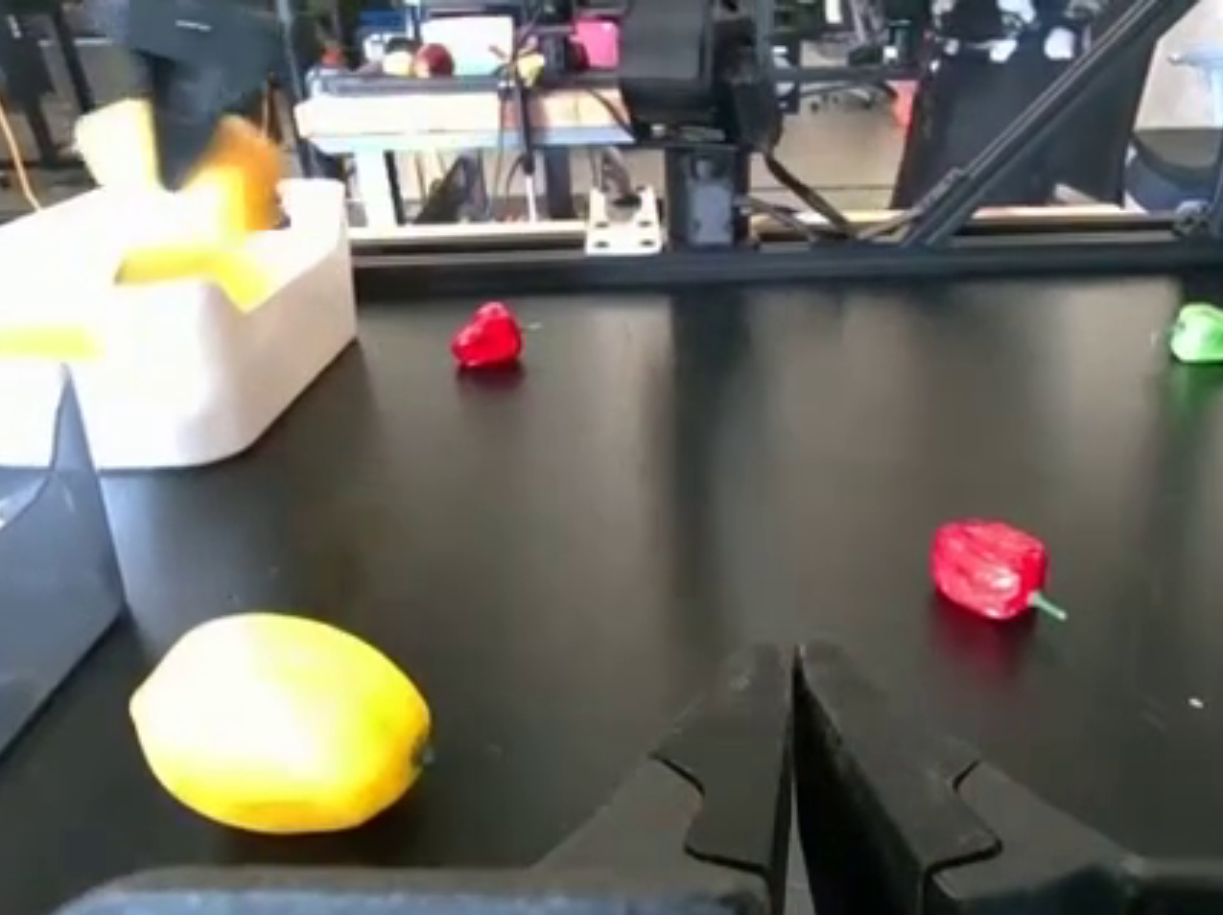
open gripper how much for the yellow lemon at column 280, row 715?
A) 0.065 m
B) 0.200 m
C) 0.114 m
A
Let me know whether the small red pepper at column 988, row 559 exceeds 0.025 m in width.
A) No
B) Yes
B
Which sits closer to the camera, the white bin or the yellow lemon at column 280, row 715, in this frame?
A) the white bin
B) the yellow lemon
B
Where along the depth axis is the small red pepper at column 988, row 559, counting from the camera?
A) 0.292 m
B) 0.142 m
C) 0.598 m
A
